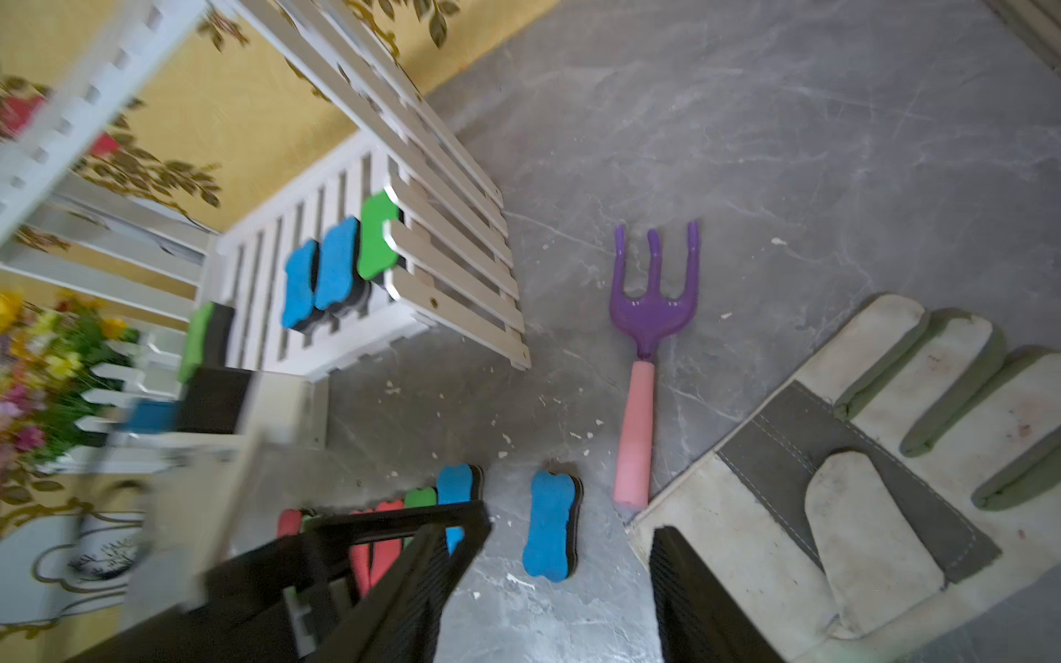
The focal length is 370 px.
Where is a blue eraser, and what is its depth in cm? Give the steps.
Pixel: (554, 491)
Endpoints: (530, 524), (574, 529)
Apparent size = √((574 − 530)² + (529 − 524)²) = 44 px
Actual size ≈ 3.5 cm
Distance = focal length × actual size ÷ apparent size = 370 × 3.5 ÷ 44 = 29.4 cm
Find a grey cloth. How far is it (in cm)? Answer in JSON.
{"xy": [782, 445], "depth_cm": 25.2}
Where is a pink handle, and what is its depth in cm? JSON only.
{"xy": [635, 443], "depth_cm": 28.0}
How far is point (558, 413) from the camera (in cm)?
33.4
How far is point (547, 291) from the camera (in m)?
0.376
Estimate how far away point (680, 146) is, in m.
0.362
